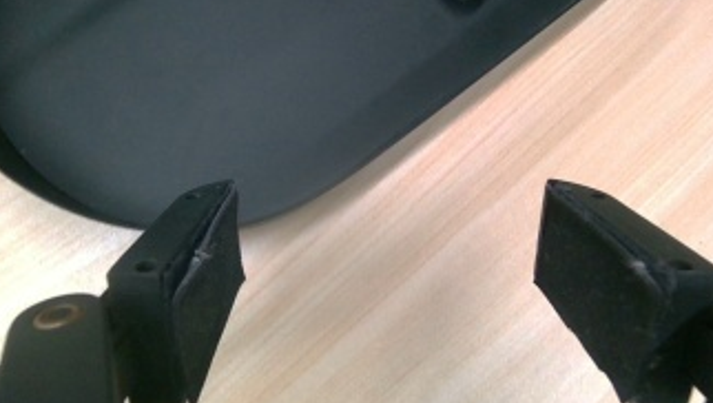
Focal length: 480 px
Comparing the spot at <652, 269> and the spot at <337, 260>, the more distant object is the spot at <337, 260>.
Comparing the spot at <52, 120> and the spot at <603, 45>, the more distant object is the spot at <603, 45>.
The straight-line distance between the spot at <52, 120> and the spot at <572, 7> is 20 cm.
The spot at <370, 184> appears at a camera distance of 18 cm.
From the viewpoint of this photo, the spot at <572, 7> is 20 cm away.
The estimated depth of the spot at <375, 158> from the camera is 18 cm.
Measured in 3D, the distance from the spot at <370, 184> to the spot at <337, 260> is 3 cm.
